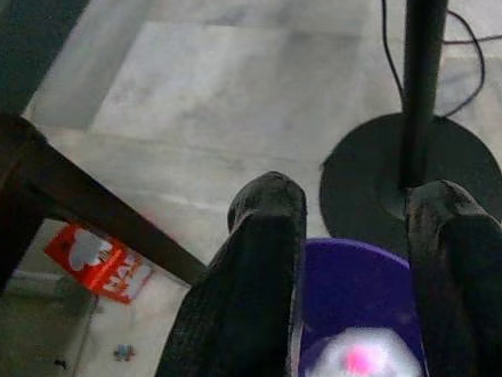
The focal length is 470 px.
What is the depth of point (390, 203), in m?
0.73
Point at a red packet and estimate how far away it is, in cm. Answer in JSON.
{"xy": [102, 264], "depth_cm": 65.2}
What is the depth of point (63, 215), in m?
0.44
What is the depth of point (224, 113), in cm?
87.5
